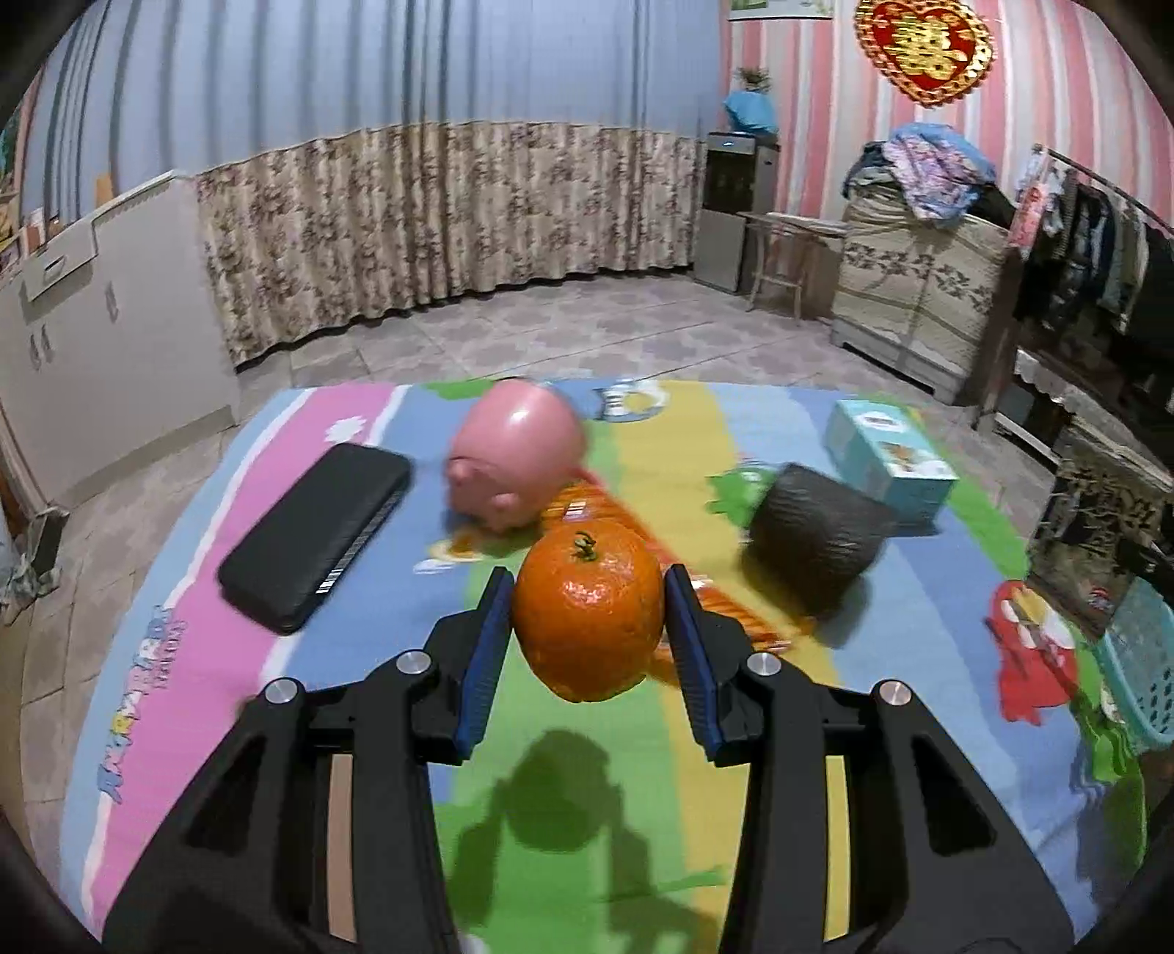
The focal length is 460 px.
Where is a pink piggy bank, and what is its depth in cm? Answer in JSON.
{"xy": [519, 445], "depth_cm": 24.5}
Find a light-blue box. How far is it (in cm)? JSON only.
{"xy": [882, 455], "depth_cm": 27.6}
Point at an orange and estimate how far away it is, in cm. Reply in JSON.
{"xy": [588, 594], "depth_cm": 10.4}
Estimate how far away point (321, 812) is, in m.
0.05
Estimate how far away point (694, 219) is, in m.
2.62
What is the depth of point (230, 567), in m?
0.21
